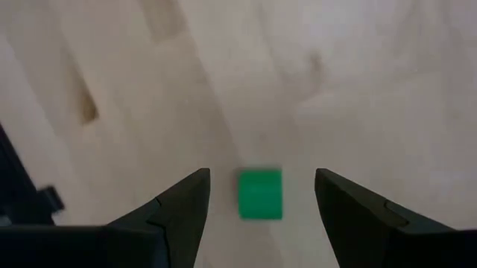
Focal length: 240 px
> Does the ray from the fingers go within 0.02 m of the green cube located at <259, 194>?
no
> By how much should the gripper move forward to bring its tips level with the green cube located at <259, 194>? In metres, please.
roughly 0.05 m
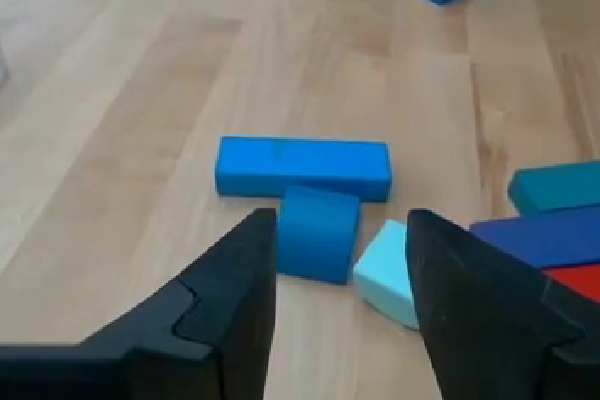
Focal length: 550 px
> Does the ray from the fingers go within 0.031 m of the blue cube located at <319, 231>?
no
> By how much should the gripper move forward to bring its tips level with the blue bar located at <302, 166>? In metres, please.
roughly 0.12 m
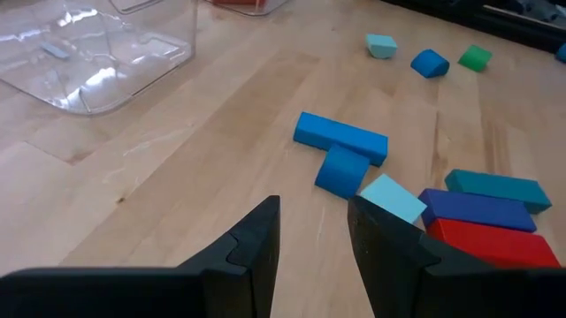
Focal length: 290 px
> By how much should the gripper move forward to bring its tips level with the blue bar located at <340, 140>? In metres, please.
roughly 0.12 m
